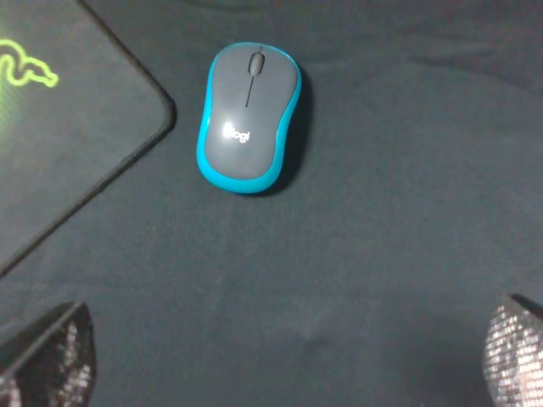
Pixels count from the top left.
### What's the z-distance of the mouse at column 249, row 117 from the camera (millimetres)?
Somewhere near 307 millimetres.

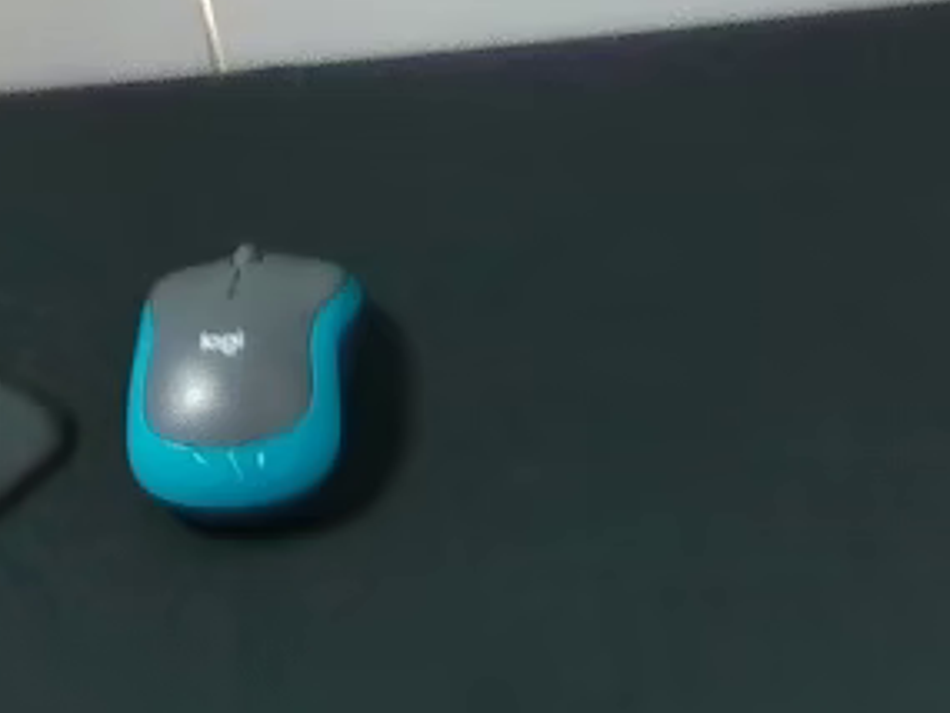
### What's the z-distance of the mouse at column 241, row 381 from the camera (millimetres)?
Somewhere near 497 millimetres.

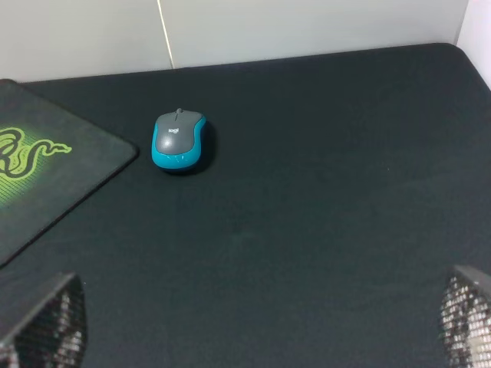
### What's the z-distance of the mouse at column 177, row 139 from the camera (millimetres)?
Somewhere near 496 millimetres.

